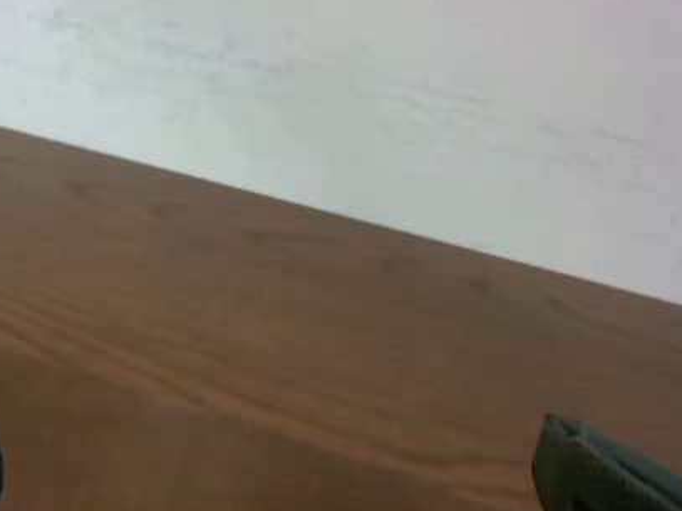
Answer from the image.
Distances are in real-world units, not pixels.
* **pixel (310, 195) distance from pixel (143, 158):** 20.7 cm
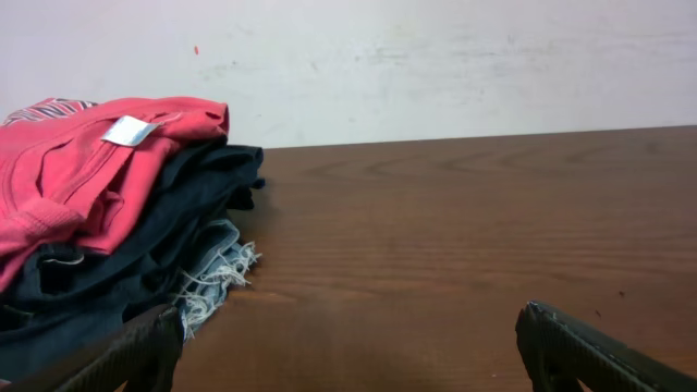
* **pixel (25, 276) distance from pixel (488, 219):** 40.8 cm
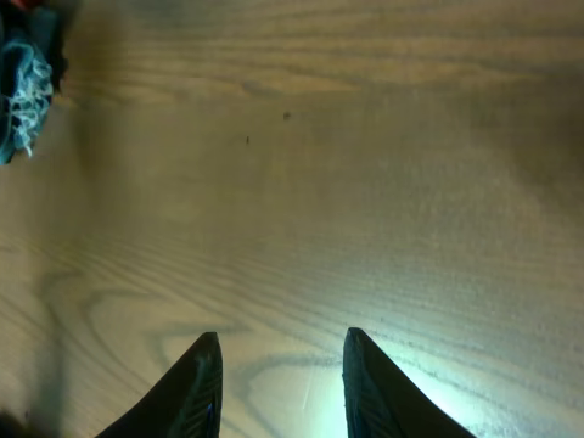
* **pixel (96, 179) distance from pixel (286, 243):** 24.8 cm
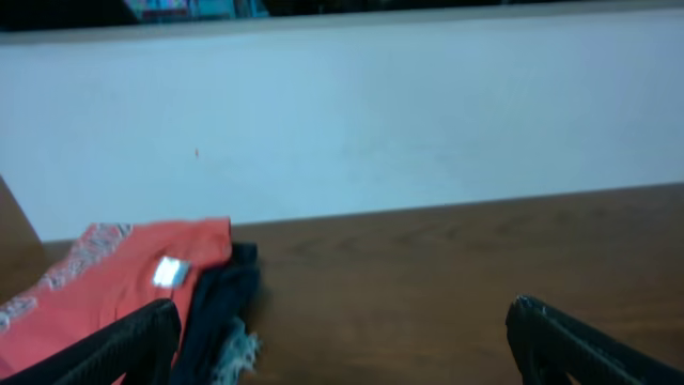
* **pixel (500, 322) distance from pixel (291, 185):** 43.3 cm
